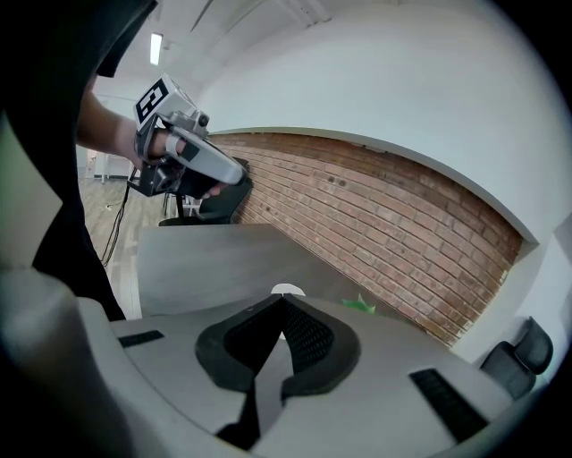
Seen from the camera, which is farther off, the point at (201, 142) or the point at (349, 266)?
1. the point at (349, 266) 2. the point at (201, 142)

1.

i need the depth for the point at (298, 146)
1. 84.8 cm 2. 44.1 cm

1.

Depth-wise, which is further back, the point at (314, 154) or the point at (249, 150)?
1. the point at (314, 154) 2. the point at (249, 150)

2.

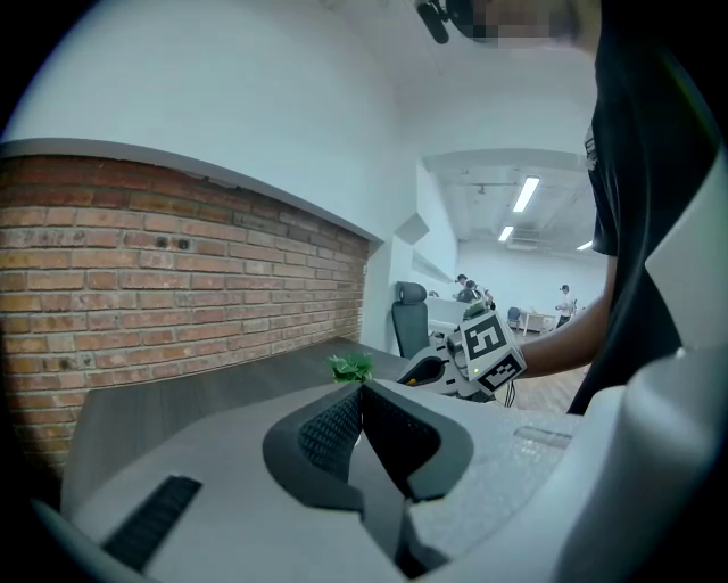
Seen from the camera, which is farther off, the point at (501, 193) or the point at (289, 149)?
1. the point at (501, 193) 2. the point at (289, 149)

1.

i need the depth for the point at (267, 213)
1. 14.9 cm 2. 38.4 cm 3. 23.9 cm 4. 61.8 cm

4.

Depth-wise, which is further back, the point at (408, 372) or the point at (441, 205)?
1. the point at (441, 205) 2. the point at (408, 372)

1.

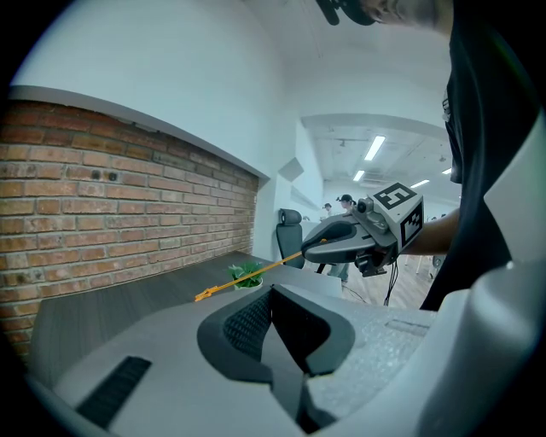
Seen from the camera, which is farther off, the point at (202, 255) or the point at (385, 171)?
1. the point at (385, 171) 2. the point at (202, 255)

1.

i need the depth for the point at (367, 146)
1. 274.2 cm 2. 537.2 cm

1.

Depth-wise, which is further back, the point at (304, 189) or the point at (242, 154)?
1. the point at (242, 154) 2. the point at (304, 189)

2.

